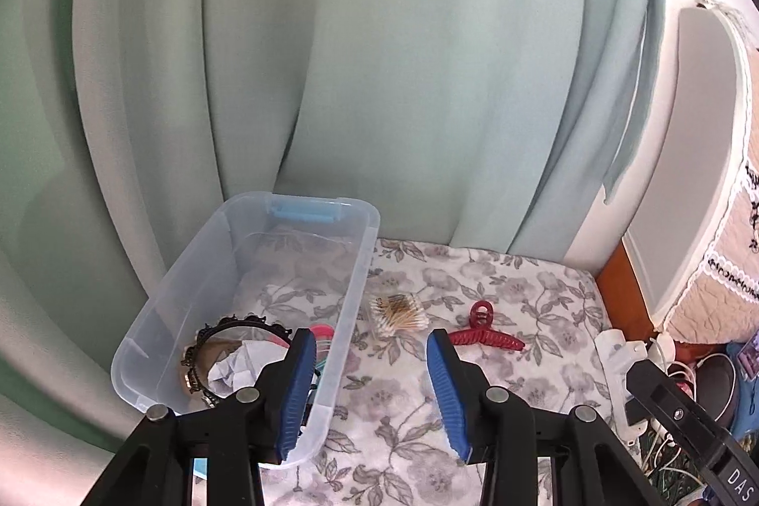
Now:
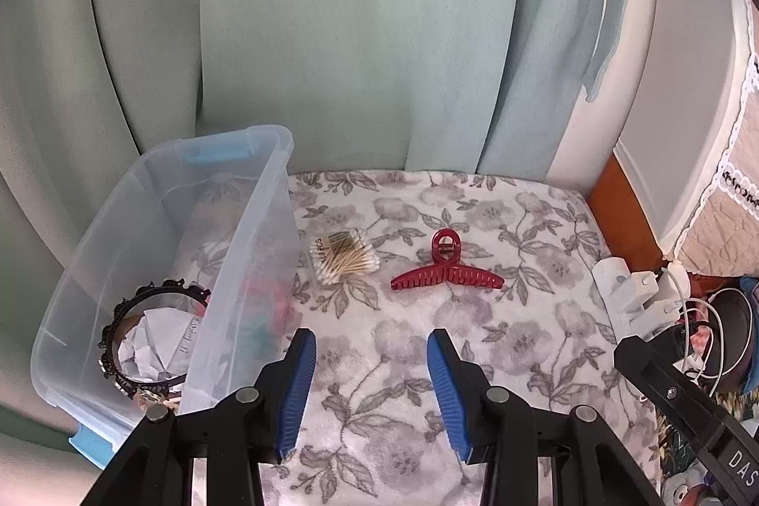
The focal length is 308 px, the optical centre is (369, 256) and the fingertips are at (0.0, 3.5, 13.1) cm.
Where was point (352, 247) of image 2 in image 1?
[407, 308]
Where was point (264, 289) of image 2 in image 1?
[327, 334]
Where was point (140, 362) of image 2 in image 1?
[237, 383]
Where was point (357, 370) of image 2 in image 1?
[405, 407]
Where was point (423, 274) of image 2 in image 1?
[461, 335]
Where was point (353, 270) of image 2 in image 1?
[405, 327]
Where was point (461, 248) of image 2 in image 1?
[492, 317]
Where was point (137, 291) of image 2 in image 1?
[221, 320]
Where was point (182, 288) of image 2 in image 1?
[265, 324]
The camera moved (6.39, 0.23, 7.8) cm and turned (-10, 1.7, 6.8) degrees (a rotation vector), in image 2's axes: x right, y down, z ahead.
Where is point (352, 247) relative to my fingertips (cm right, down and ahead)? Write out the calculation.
In image 1: (407, 308)
Lens distortion: small
Corrected for the turn = (407, 308) rotated by (10, -1.7, -6.8) degrees = (400, 250)
Shift in x = 400 − 352 = 48 px
Pixels from centre = 400 − 369 = 31 px
Depth = (focal length × move right − pixels from centre × move ahead) ÷ shift = (308 × 6.39 − 31 × 7.8) ÷ 48 = (1968.12 − 241.8) ÷ 48 = 1726.32 ÷ 48 = 36.0 cm
Right of the camera = (x − centre x) × depth ÷ focal length = (352 − 369) × 36.0 ÷ 308 = -2.0 cm
Down from the camera = (y − centre y) × depth ÷ focal length = (247 − 256) × 36.0 ÷ 308 = -1.1 cm
From the fingertips = (right, down, depth) − fingertips = (-2.0, -1.1, 36.0) − (0.0, 3.5, 13.1) = (-2.0, -4.6, 22.9) cm
Between the fingers? no
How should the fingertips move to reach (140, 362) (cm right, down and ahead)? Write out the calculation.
In image 1: (237, 383)
Lens distortion: too large to triangulate
Depth by eye ≈ 18.3 cm
Right of the camera ≈ -18.1 cm
Down from the camera ≈ 8.4 cm
From the fingertips = (right, down, depth) − fingertips = (-18.1, 8.4, 18.3) − (0.0, 3.5, 13.1) = (-18.1, 4.9, 5.2) cm
Between the fingers? no
